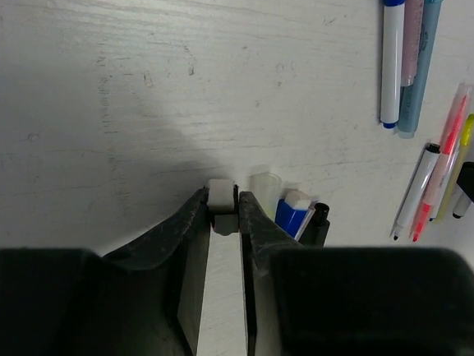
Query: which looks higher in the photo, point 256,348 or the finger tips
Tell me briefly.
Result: In the photo, the finger tips appear higher than point 256,348.
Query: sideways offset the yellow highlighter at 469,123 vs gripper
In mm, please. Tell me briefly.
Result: From here, 189 mm to the right.
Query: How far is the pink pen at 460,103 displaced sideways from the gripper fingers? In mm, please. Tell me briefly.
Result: Close to 172 mm to the right.
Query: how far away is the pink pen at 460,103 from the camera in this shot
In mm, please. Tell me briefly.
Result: About 239 mm from the camera.
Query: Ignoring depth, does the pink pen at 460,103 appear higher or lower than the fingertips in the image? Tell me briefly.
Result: The pink pen at 460,103 is higher in the image.
